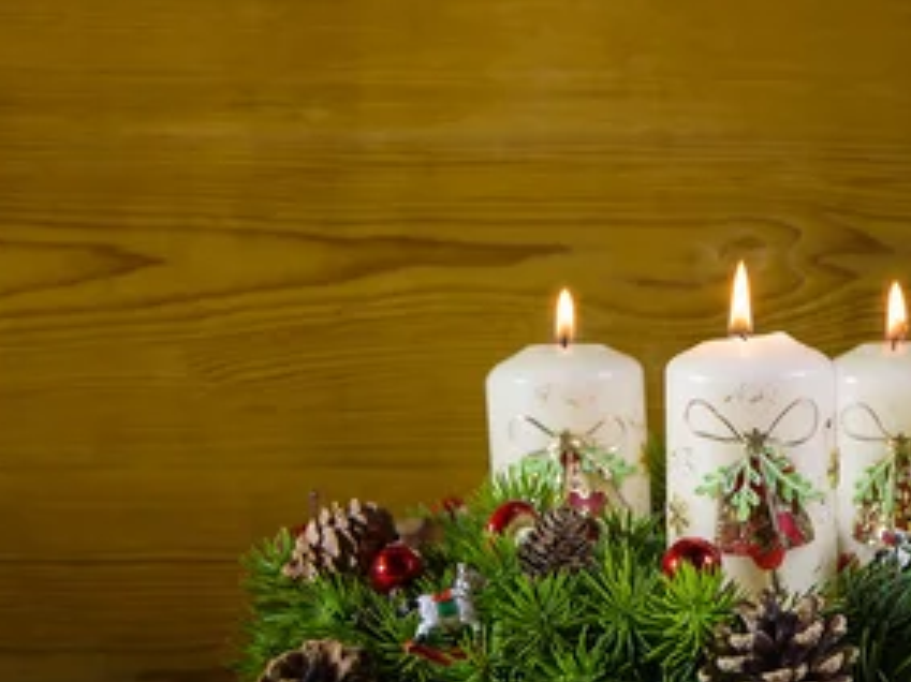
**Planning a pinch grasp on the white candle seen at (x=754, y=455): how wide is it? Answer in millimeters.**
Something like 66 millimeters.

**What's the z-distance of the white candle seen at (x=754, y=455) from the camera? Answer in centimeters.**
I'd say 148.4 centimeters.

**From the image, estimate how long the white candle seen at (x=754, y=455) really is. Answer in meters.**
It measures roughly 0.126 meters.

